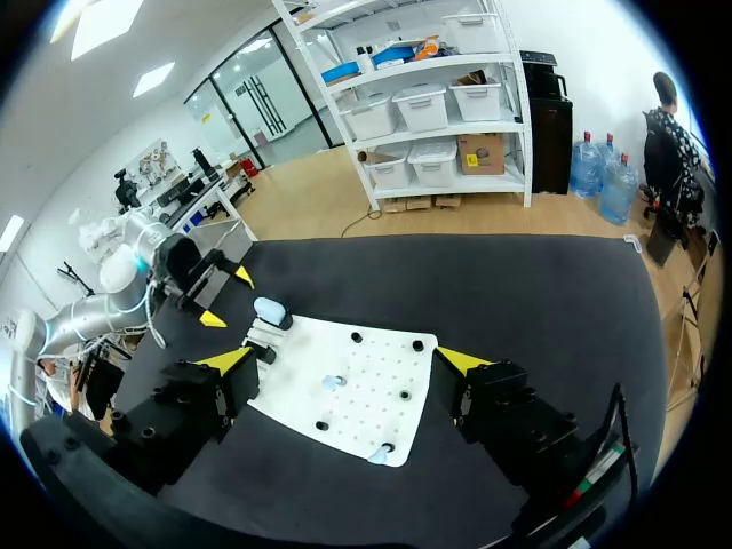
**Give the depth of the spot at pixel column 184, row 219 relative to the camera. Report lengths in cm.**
151 centimeters

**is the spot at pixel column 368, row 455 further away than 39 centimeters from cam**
No

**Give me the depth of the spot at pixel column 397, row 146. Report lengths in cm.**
160 centimeters

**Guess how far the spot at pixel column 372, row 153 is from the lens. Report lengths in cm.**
152 centimeters

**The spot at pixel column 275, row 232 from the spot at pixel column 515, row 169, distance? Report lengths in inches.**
85 inches

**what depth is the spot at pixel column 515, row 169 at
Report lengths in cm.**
135 centimeters

